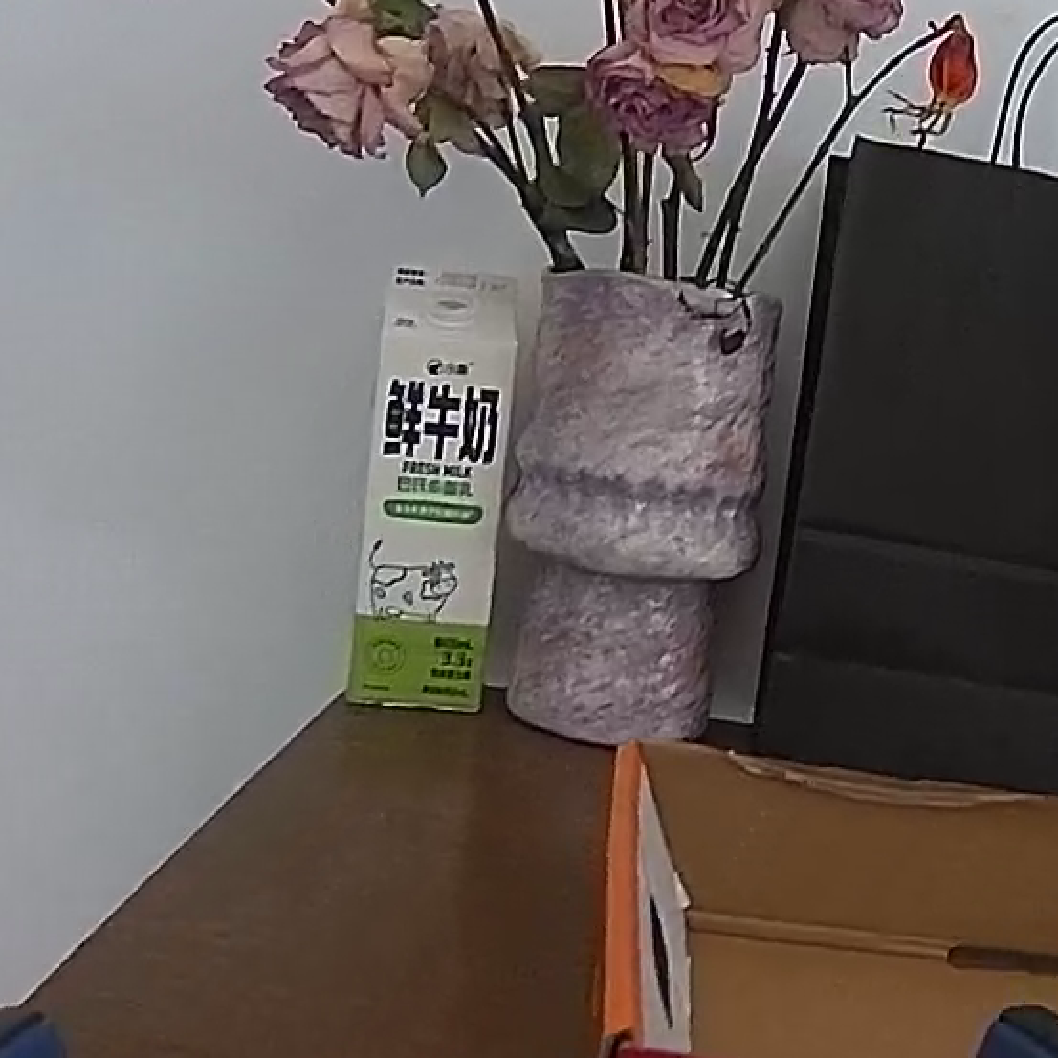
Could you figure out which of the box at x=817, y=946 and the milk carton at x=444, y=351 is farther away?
the milk carton
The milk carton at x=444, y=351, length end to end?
around 22.8cm
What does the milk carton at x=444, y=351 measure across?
around 6.7cm
